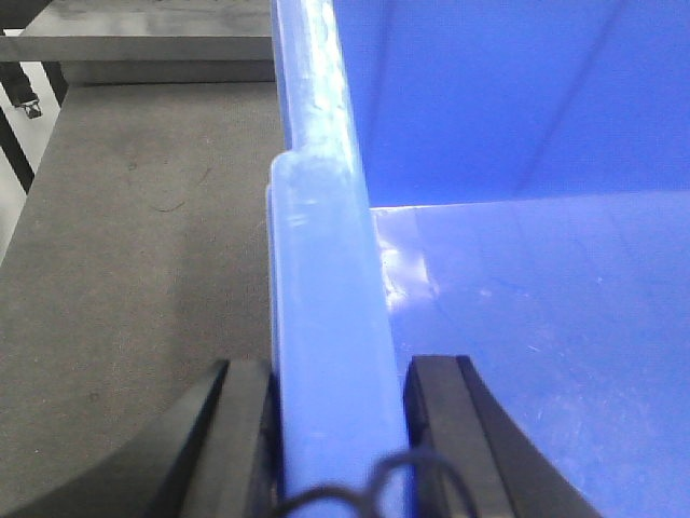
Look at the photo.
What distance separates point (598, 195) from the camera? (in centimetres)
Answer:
About 35.7 centimetres
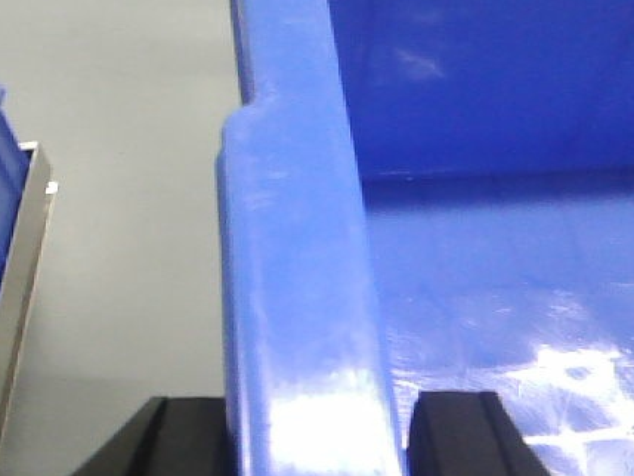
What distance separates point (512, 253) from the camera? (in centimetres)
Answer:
About 32.6 centimetres
